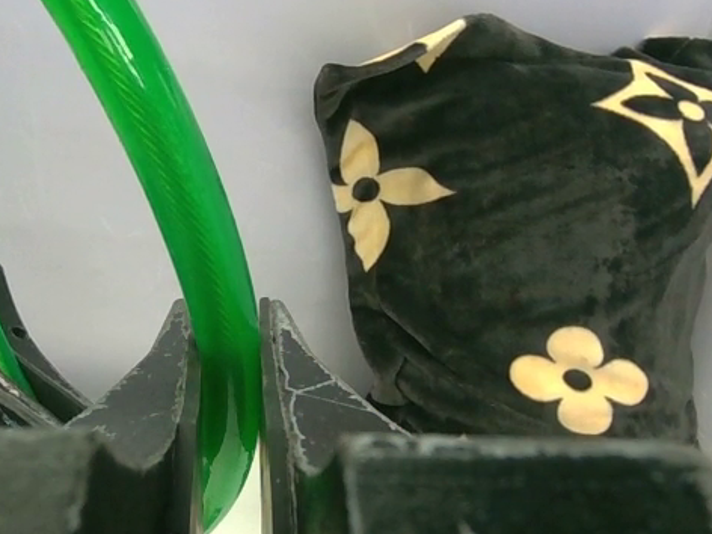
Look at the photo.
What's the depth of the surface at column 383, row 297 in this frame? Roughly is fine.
67 cm.

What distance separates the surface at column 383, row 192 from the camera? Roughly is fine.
65 cm.

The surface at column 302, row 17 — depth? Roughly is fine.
58 cm.

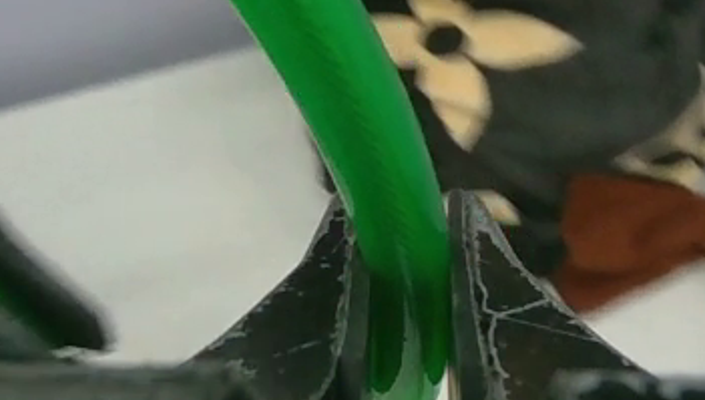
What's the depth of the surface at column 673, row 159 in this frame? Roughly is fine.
70 cm.

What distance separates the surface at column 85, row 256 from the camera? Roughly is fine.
65 cm.

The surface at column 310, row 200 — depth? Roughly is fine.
70 cm.

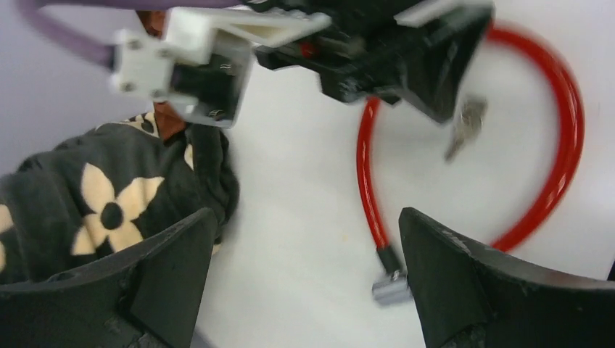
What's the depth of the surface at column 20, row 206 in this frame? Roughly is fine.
38 cm.

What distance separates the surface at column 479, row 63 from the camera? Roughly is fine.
24 cm.

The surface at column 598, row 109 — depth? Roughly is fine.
20 cm.

